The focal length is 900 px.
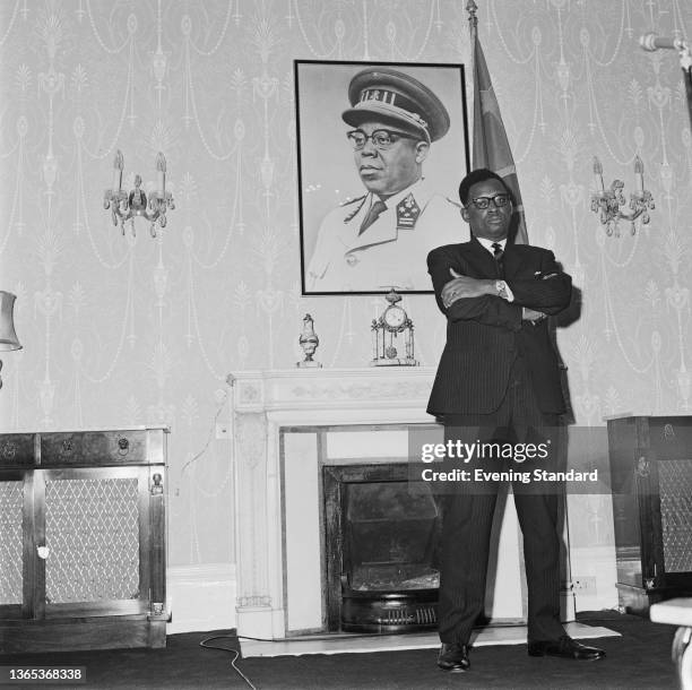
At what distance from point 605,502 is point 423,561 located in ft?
3.22

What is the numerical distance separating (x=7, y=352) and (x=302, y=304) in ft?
4.41

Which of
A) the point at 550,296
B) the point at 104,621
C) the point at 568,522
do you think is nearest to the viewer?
the point at 550,296

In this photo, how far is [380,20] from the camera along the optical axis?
4.46 meters

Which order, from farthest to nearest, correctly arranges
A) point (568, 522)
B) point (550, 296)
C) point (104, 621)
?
point (568, 522), point (104, 621), point (550, 296)

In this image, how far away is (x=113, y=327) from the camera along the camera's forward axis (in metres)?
4.07

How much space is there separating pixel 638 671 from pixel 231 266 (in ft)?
7.99

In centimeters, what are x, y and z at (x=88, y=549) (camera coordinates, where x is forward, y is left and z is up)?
(352, 101, -80)

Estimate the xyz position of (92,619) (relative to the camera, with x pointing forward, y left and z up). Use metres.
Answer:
(3.47, 0.98, -1.06)

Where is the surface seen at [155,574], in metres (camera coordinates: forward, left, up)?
(3.51, 0.75, -0.90)

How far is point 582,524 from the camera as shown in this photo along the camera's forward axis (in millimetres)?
4188

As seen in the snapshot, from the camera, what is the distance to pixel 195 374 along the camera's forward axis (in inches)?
161

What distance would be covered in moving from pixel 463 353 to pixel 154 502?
1.48 m

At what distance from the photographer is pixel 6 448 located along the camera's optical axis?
11.7 ft

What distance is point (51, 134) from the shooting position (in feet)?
13.7

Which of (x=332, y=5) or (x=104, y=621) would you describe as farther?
(x=332, y=5)

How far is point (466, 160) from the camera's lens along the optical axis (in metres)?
4.33

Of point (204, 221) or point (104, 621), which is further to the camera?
point (204, 221)

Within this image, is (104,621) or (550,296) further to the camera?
(104,621)

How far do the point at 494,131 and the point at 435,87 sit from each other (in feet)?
1.34

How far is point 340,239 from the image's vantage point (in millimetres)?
4203

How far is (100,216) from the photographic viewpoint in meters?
4.14

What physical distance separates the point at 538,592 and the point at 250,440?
141cm
